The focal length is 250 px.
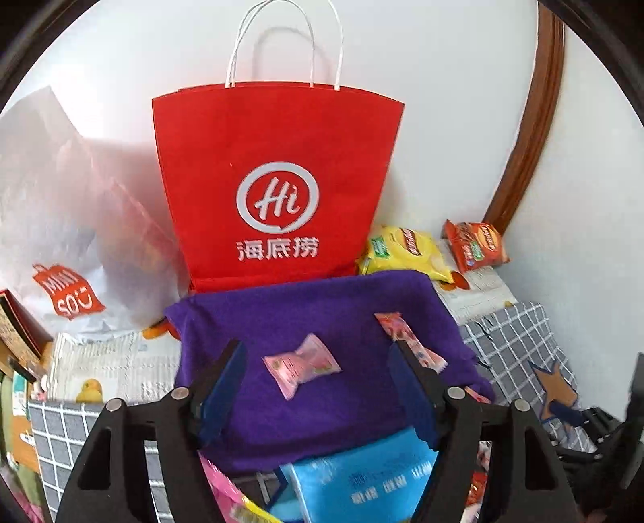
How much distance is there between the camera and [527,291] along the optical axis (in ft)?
1.562

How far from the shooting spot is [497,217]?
0.516 meters

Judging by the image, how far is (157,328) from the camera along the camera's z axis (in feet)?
0.928

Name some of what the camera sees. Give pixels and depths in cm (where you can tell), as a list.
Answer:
- soft purple fleece cloth [322,314]: 33.0 cm
- long pink stick-shaped packet [407,338]
- twisted pink candy wrapper [301,365]: 25.6 cm
- stiff red paper carrier bag [278,181]: 22.5 cm

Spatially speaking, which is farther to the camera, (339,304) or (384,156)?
(339,304)

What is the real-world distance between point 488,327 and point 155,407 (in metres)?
0.444

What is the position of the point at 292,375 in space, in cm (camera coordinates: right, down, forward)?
(-2.6, 10.3, 24.8)

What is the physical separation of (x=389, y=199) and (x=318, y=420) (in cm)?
37.3

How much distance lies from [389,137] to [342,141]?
0.159 ft

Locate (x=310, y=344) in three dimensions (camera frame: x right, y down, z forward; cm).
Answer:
(-0.7, 7.5, 27.8)

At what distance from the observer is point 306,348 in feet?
0.904

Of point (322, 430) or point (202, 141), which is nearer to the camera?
point (202, 141)

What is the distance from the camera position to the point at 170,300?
0.285 m

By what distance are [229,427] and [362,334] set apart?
0.656 feet

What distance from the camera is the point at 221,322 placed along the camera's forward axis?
0.948 ft

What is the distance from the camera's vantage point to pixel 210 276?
0.289 m

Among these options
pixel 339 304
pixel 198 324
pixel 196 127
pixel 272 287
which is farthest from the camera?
pixel 339 304

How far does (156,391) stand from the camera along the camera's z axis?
223 mm
